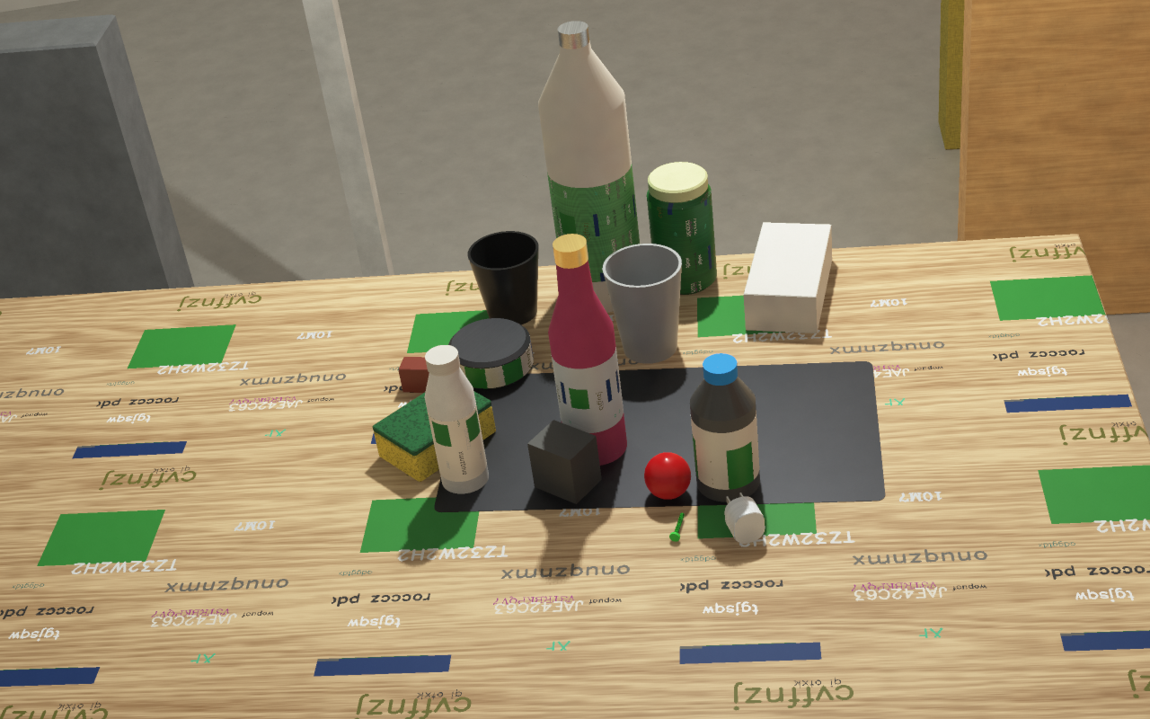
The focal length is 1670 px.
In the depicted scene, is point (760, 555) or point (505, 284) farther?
point (505, 284)

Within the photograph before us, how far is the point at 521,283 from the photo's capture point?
1750 mm

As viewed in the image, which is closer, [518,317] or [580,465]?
[580,465]

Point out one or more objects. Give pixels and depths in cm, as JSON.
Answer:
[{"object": "bottle", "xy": [585, 353], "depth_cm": 150.6}, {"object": "cup", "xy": [645, 305], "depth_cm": 165.3}]

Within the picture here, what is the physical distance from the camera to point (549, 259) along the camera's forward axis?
3427mm

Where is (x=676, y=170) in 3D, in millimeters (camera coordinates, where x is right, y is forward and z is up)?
(107, 1755, 198)

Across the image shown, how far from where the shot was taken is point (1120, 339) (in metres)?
3.003

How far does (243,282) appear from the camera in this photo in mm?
3483

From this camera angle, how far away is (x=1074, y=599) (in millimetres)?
1378

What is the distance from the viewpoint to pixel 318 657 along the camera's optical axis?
1420 millimetres

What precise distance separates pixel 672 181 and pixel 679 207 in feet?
0.093

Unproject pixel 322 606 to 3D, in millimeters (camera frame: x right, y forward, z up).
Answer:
(-222, 1470, -217)

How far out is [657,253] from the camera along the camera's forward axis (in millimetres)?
1699

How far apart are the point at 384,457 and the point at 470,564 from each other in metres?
0.181

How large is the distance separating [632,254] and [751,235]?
174.4 centimetres

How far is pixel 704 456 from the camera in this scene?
1.500 m

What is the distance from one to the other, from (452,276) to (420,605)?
0.522m

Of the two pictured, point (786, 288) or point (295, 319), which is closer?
point (786, 288)
